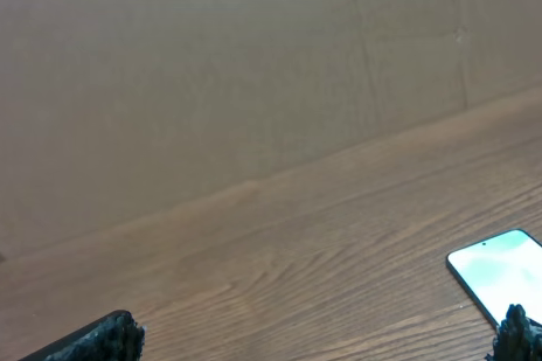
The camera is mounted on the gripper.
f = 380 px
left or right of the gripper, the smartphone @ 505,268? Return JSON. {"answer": "right"}
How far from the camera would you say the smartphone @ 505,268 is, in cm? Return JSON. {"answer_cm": 31.1}
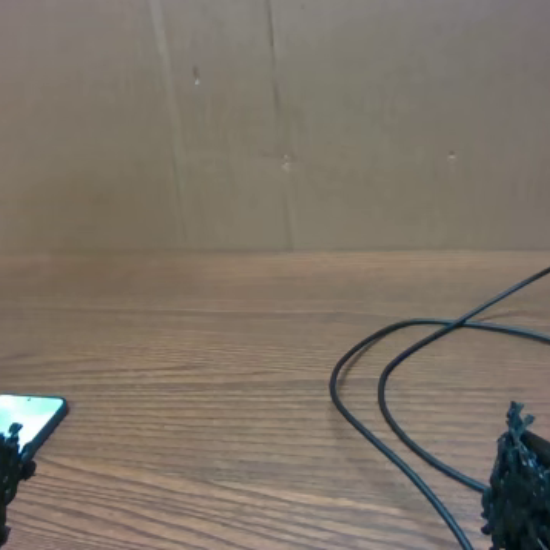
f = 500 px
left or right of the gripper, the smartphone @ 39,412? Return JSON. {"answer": "left"}
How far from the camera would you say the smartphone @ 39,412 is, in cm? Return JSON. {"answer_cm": 40.8}
